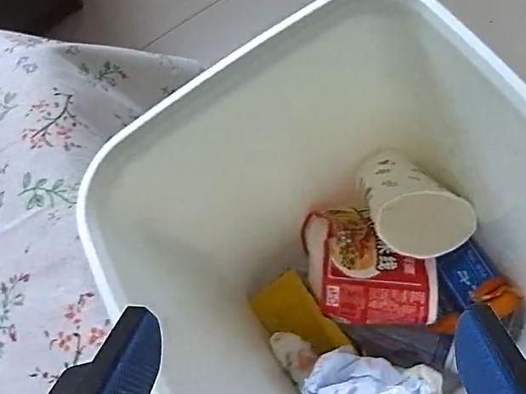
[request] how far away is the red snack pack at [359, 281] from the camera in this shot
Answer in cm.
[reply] The camera is 37.6 centimetres from the red snack pack at [359, 281].
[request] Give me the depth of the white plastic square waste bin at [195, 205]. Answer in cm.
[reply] Close to 32.9 centimetres.
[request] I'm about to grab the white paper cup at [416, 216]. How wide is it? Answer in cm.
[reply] Somewhere near 5.8 centimetres.
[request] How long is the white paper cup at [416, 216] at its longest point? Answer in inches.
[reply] Looks like 3.7 inches.
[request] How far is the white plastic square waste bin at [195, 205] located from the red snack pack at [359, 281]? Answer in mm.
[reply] Around 133 millimetres.
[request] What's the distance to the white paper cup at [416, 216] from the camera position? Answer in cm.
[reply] Maybe 36.6 centimetres.
